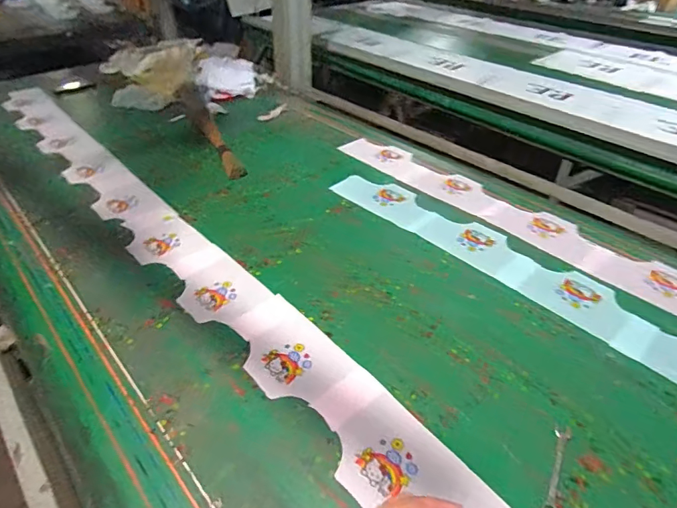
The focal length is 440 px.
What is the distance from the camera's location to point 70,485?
0.62m

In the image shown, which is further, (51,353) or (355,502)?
(51,353)

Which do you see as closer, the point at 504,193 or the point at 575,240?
the point at 575,240

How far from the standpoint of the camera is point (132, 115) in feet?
5.28

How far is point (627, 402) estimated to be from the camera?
2.287 feet

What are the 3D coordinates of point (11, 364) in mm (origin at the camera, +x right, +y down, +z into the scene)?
(-585, 200, 796)

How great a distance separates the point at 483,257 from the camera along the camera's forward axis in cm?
99.5

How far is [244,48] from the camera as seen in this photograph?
2672 millimetres

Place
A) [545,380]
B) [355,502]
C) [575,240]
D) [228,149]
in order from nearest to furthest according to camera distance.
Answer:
[355,502] → [545,380] → [575,240] → [228,149]

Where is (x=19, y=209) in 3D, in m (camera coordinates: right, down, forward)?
(-0.814, -0.113, 1.143)

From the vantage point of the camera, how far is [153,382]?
2.462ft

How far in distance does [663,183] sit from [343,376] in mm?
1424

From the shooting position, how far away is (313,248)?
1036 mm

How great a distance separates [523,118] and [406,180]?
0.77 metres

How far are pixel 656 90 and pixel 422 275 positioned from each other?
5.396 ft

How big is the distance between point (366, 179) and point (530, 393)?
2.467 feet

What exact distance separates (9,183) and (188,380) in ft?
3.08

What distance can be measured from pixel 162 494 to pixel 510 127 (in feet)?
5.63

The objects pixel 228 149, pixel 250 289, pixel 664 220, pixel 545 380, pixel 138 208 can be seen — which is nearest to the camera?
pixel 545 380

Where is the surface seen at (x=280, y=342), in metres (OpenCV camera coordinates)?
(-0.107, 0.165, 0.811)

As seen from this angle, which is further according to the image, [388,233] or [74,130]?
[74,130]

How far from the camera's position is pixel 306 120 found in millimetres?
1557

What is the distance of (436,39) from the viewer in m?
2.57
